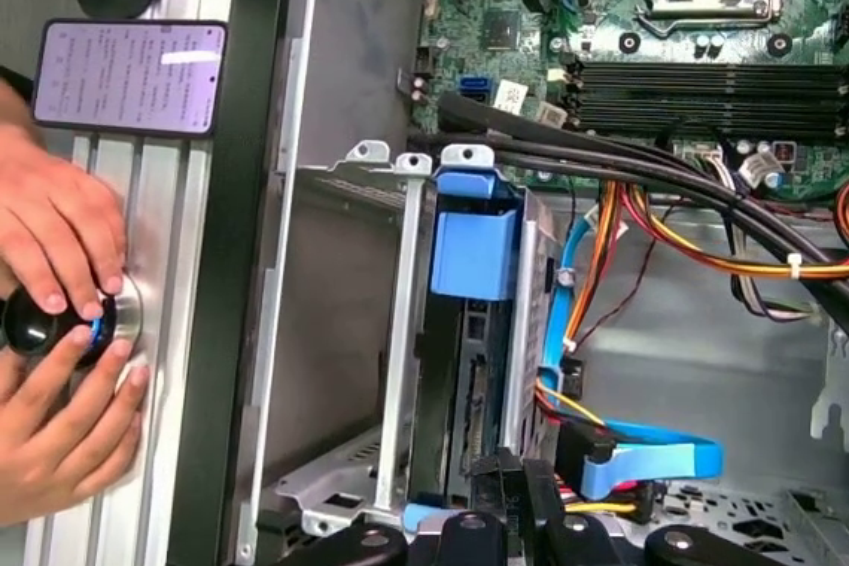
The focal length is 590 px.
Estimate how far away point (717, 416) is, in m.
0.310
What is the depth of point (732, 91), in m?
0.298
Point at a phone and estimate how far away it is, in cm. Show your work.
Pixel: (131, 76)
Endpoints: (127, 131), (132, 21)
Size in pixels = sqrt((132 - 127)**2 + (131 - 21)**2) = 110 px
True size ~ 7.8 cm
Distance from the camera = focal length * true size / size in pixels = 590 * 7.8 / 110 = 41.8 cm
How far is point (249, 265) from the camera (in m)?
0.186
